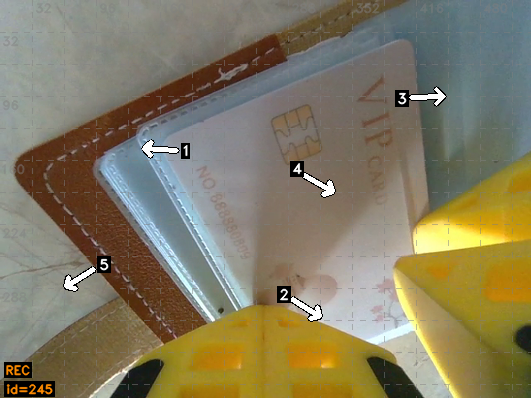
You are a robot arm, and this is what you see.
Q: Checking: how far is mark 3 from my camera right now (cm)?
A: 7.9
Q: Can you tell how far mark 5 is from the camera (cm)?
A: 8.0
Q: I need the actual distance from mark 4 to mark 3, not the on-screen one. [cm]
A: 3.6
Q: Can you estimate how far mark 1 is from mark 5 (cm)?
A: 4.2
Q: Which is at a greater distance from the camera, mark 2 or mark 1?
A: mark 2
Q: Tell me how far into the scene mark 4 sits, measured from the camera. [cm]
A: 7.7
